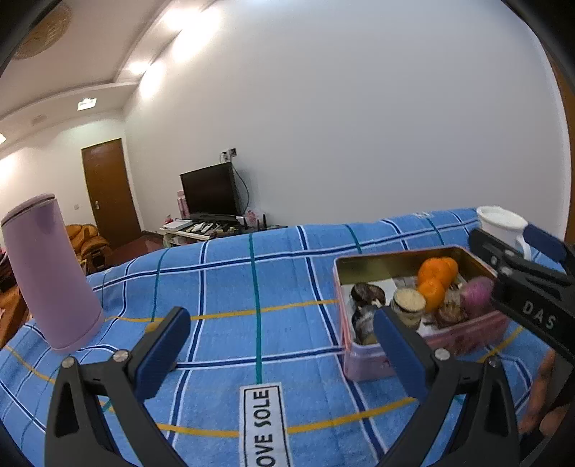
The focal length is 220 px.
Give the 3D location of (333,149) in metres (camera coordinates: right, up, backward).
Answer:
(0.316, 0.587, -1.221)

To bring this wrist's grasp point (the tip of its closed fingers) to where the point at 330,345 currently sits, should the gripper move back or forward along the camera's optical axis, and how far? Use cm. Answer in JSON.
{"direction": "forward", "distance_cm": 7.3}

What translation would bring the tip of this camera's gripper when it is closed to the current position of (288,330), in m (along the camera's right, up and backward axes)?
(0.008, -0.059, -0.101)

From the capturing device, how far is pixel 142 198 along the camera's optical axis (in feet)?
11.010

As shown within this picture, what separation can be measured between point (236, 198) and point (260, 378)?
163.0 centimetres

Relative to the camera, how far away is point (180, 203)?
229.4 cm

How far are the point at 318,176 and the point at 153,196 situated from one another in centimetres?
277.7

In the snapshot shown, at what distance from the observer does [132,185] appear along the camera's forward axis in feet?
11.408

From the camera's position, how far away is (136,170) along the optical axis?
124.77 inches

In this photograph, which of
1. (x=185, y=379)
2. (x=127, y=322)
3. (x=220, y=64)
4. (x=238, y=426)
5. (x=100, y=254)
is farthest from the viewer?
(x=100, y=254)

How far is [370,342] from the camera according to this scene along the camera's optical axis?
0.167 m

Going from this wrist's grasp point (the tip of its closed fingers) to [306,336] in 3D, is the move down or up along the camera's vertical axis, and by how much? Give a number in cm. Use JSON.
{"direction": "down", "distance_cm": 6.2}

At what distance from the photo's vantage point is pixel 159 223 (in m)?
3.152

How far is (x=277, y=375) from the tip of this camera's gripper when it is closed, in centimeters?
9.6

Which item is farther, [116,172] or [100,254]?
[116,172]

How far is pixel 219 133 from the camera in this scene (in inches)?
67.20

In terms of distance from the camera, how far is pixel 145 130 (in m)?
2.527

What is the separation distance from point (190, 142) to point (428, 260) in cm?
235.5

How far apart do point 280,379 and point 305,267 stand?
0.167 m

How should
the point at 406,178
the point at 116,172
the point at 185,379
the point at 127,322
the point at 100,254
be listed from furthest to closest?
the point at 116,172 > the point at 100,254 > the point at 406,178 > the point at 127,322 > the point at 185,379

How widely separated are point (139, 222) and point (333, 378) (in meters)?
4.670

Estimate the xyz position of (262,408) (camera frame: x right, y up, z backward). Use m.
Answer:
(-0.016, -0.134, -0.144)

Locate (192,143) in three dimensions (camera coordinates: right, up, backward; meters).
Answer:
(-0.925, 1.065, -1.969)

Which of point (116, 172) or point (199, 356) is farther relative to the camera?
point (116, 172)

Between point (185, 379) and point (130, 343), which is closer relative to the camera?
point (185, 379)

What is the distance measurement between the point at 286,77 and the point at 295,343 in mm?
1559

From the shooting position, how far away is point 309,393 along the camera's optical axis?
0.153 m
